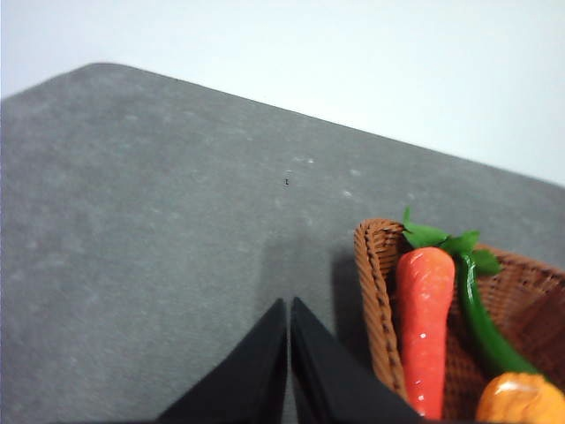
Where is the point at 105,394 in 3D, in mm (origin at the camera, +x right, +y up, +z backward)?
(-101, -98, -217)

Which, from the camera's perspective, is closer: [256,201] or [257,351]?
[257,351]

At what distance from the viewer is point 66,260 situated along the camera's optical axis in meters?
0.290

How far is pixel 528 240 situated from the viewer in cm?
53.0

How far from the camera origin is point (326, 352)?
0.300 feet

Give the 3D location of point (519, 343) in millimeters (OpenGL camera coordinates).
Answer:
(189, -110, -337)

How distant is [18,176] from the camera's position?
35.7 centimetres

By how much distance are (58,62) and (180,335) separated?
645 millimetres

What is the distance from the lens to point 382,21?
64.5 centimetres

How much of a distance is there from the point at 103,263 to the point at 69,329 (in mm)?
62

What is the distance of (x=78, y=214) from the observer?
33.6 cm

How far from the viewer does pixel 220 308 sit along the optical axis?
289 millimetres

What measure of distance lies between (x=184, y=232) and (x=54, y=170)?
0.471ft

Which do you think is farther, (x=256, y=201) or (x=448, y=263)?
(x=256, y=201)

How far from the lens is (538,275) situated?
0.338 meters

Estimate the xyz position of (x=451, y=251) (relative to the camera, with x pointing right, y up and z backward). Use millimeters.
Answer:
(123, -31, -315)

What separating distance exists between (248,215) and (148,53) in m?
0.442

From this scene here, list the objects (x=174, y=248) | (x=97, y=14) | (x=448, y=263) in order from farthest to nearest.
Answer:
(x=97, y=14) → (x=174, y=248) → (x=448, y=263)

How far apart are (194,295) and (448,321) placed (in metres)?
0.197

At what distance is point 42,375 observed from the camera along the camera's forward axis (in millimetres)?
215

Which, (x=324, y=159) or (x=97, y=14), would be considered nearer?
(x=324, y=159)

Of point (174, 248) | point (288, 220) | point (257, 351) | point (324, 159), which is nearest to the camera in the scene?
point (257, 351)

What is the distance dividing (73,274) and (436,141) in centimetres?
65.3
